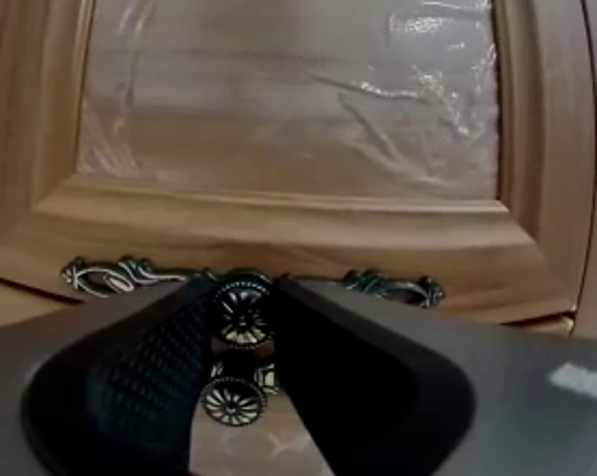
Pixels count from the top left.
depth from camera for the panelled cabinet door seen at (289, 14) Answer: 4.2in
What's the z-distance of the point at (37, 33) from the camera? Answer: 3.7in
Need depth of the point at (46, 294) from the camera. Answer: 4.6in
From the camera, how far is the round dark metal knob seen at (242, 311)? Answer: 4.2in
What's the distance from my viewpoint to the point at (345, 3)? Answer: 4.3in
